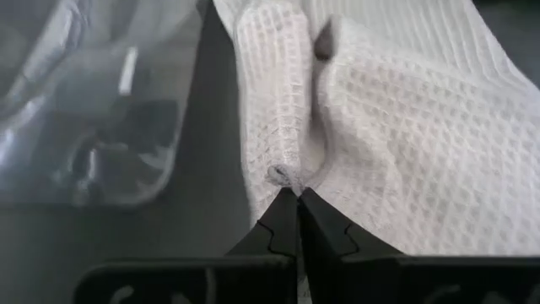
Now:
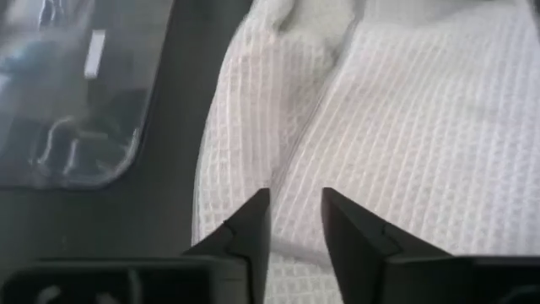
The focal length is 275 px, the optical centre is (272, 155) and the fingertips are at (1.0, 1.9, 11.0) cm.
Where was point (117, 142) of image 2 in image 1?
[152, 157]
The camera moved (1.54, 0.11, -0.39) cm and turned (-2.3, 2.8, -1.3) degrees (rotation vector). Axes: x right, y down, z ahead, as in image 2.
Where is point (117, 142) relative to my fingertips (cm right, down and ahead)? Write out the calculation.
In image 1: (152, 157)
Lens distortion: small
With the camera's turn undone = (152, 157) rotated by (2.3, -2.8, 1.3) degrees = (136, 143)
Disparity in x = 136 - 117 = 19 px
Pixels from centre = 136 - 272 = -136 px
Depth = (focal length × move right - pixels from centre × move ahead) / disparity = (275 × 1.54 - (-136) × (-0.39)) / 19 = (423.5 - 53.04) / 19 = 370.46 / 19 = 19.5 cm
Right of the camera = (x - centre x) × depth / focal length = (117 - 272) × 19.5 / 275 = -11.0 cm
Down from the camera = (y - centre y) × depth / focal length = (142 - 155) × 19.5 / 275 = -0.9 cm
Offset = (right, down, depth) - fingertips = (-11.0, -0.9, 19.5) - (1.0, 1.9, 11.0) = (-12.0, -2.8, 8.5) cm
Between the fingers? no
